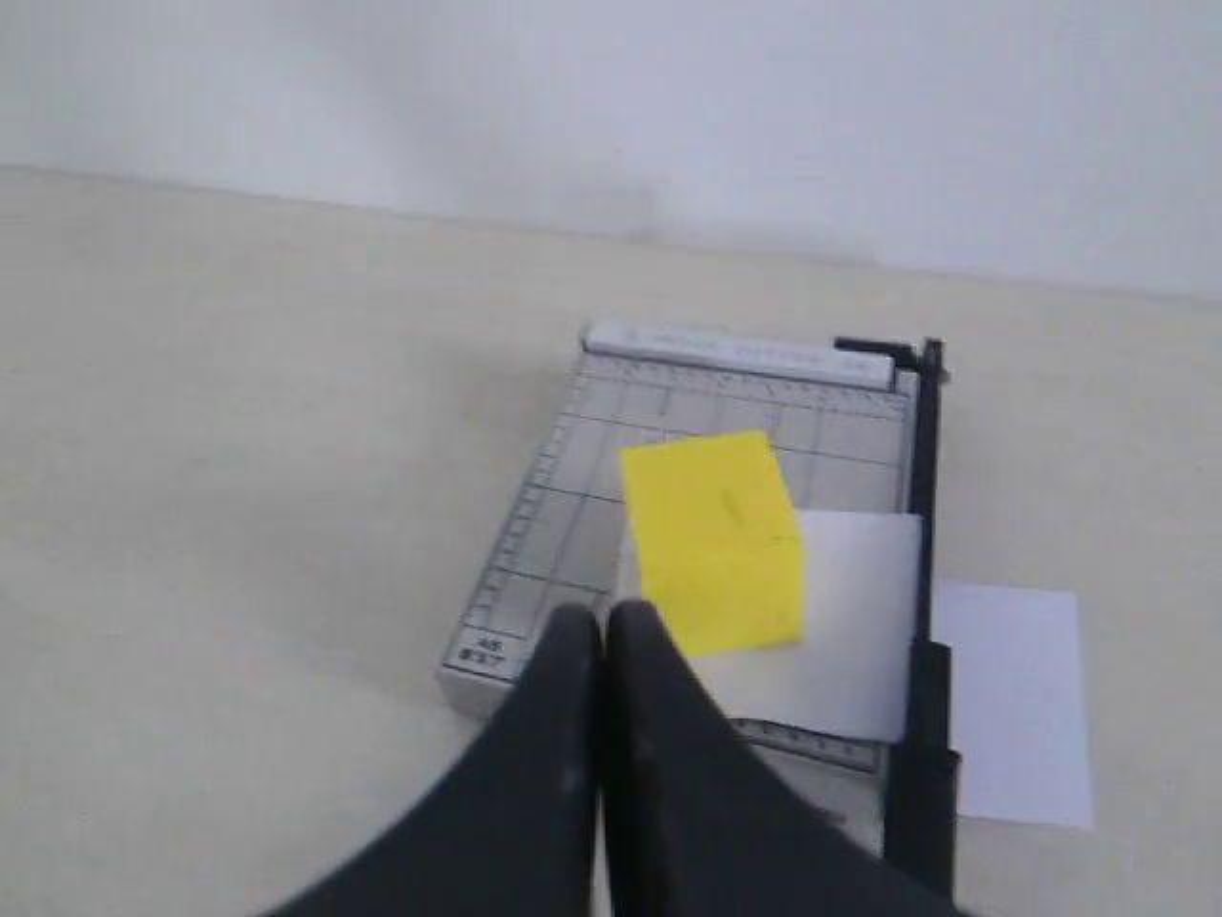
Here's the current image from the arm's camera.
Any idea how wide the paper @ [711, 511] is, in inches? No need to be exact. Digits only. 2
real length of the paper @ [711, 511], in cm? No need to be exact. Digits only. 8
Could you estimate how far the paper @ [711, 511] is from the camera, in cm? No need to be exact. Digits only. 35
